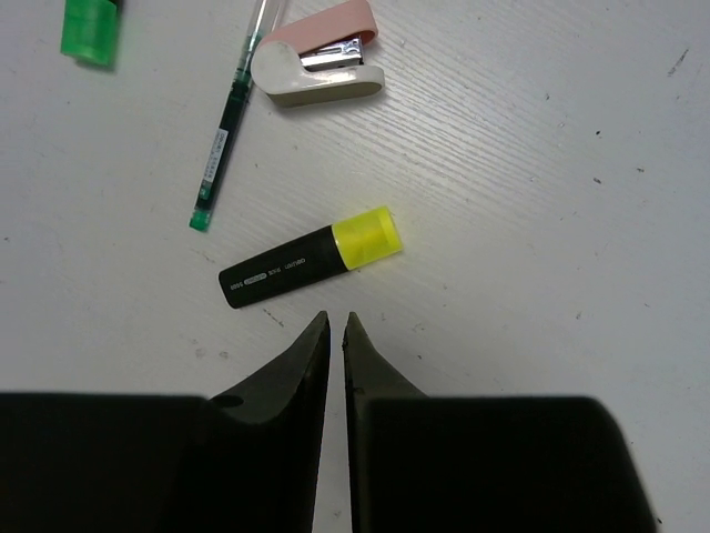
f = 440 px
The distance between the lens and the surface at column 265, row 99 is 9.6 in.
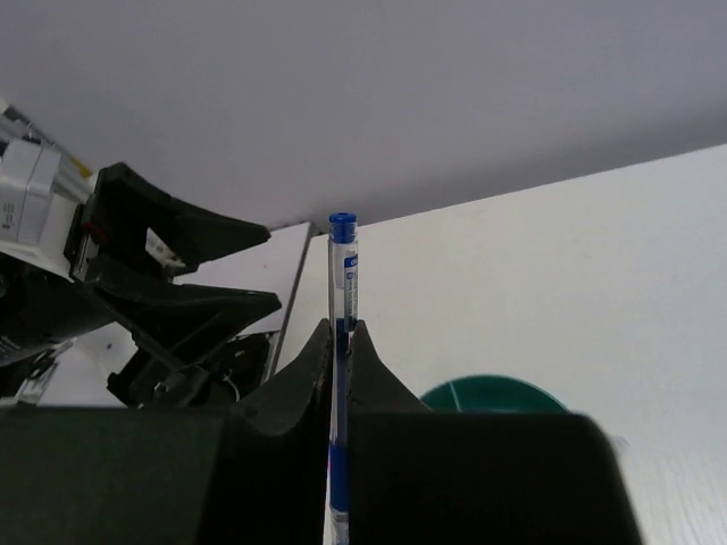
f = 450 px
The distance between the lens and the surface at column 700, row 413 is 13.2 in.
